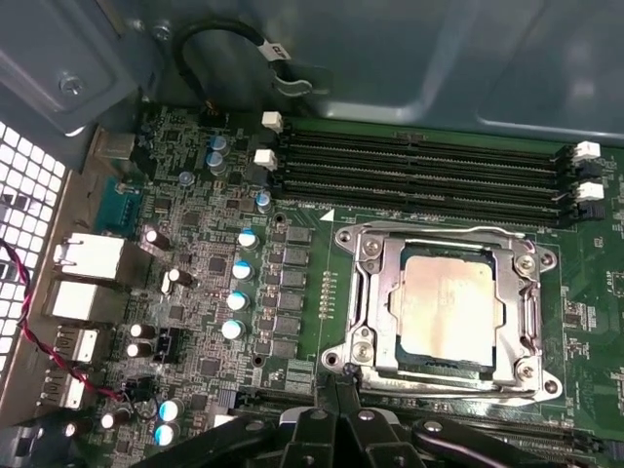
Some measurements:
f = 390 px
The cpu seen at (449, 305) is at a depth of 16.8 cm.
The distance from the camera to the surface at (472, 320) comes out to 16.6 cm.
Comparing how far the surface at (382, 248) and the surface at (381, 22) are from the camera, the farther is the surface at (382, 248).
